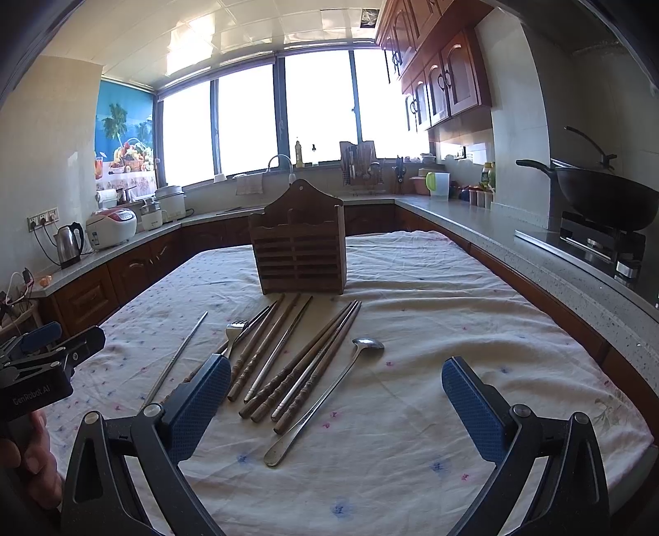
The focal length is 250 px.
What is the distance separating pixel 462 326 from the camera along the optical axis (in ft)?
0.957

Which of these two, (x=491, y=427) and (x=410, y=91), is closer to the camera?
(x=491, y=427)

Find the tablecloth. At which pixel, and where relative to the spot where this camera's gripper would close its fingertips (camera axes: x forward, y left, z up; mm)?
[433,297], offset (228, -145, 15)

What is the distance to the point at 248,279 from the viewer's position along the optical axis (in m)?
0.503

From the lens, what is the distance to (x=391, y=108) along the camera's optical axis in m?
1.819

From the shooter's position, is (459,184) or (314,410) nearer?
(314,410)

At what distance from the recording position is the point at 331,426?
0.592 ft

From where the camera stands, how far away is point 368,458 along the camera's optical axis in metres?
0.150

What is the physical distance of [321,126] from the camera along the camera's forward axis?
1.908 meters

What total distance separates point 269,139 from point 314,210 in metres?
2.002

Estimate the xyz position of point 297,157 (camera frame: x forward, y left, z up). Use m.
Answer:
(1.851, 0.300, 1.006)

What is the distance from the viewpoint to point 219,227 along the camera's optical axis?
151.3cm

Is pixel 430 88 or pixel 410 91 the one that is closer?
pixel 430 88

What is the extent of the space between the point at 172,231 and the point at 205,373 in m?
1.731

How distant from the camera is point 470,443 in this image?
0.472ft

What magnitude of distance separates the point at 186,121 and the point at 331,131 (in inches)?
58.53

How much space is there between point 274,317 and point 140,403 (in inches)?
8.65

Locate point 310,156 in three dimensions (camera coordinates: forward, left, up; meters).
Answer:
(1.950, 0.207, 1.067)
